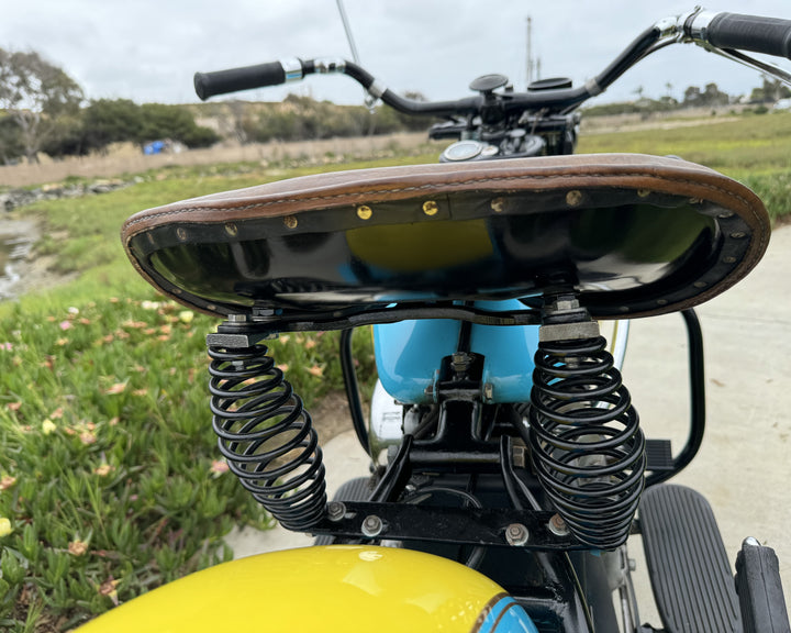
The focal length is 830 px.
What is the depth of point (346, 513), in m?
0.625
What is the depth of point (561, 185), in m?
0.453
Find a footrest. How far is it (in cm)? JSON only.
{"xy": [688, 562], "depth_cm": 85.3}
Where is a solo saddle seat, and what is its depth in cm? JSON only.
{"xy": [456, 237], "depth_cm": 49.6}
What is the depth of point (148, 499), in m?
1.084
